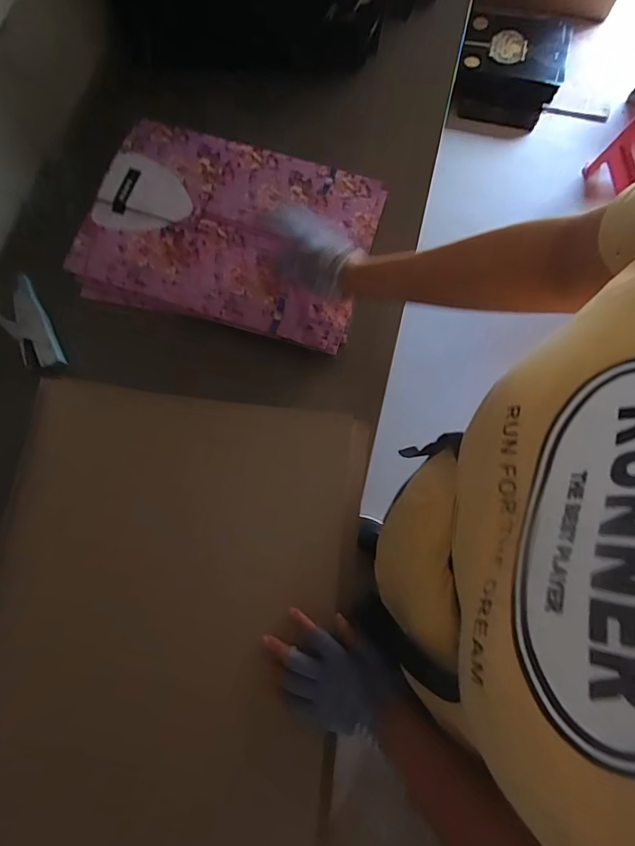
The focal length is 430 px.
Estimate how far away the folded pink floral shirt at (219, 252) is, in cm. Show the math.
Edges: (69, 247), (351, 319)
Real span ~ 42.0 cm
Span in the image = sqrt((351 - 69)**2 + (319 - 247)**2) = 291 px
Distance = focal length * real span / span in the image = 430 * 42.0 / 291 = 62.1 cm
